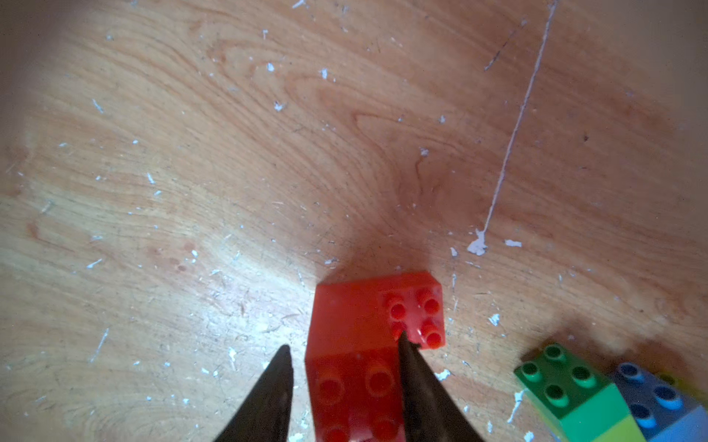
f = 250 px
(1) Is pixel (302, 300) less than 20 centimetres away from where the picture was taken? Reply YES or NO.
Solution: YES.
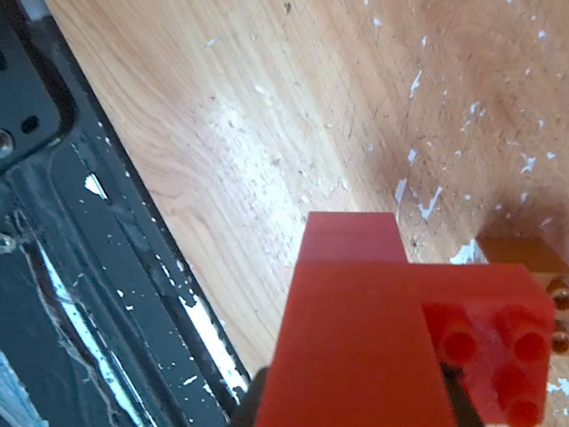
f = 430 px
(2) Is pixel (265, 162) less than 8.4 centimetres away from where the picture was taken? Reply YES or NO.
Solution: NO.
